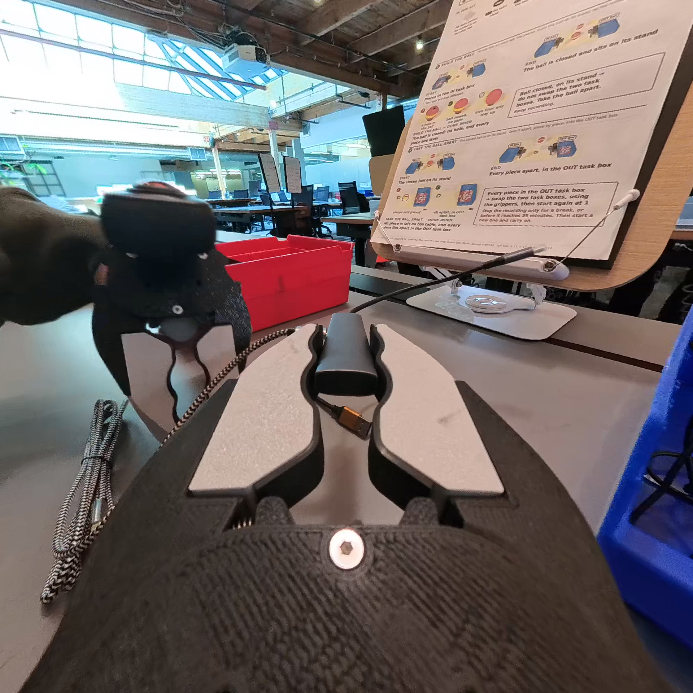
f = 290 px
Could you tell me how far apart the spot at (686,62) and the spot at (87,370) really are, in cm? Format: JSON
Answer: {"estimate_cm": 68.4}
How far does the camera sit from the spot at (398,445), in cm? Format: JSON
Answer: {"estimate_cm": 7.3}
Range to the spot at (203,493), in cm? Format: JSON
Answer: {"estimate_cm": 6.2}
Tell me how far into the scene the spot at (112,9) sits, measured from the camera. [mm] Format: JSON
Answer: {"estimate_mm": 3628}
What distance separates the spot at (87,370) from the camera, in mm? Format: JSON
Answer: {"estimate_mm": 344}
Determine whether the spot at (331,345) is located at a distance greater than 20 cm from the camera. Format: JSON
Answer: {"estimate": false}
